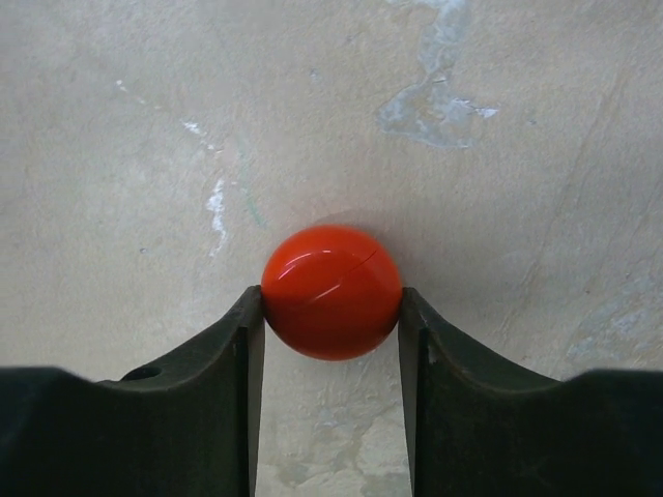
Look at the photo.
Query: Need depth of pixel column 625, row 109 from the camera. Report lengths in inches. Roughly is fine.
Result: 5 inches from the camera.
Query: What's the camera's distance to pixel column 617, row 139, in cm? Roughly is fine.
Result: Approximately 13 centimetres.
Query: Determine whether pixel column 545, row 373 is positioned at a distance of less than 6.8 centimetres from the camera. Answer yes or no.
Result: No
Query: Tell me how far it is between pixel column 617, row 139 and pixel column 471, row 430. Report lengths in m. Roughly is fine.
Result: approx 0.12 metres
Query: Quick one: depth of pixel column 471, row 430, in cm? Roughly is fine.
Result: Looks like 6 centimetres.
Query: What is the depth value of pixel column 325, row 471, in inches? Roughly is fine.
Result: Its depth is about 7 inches.
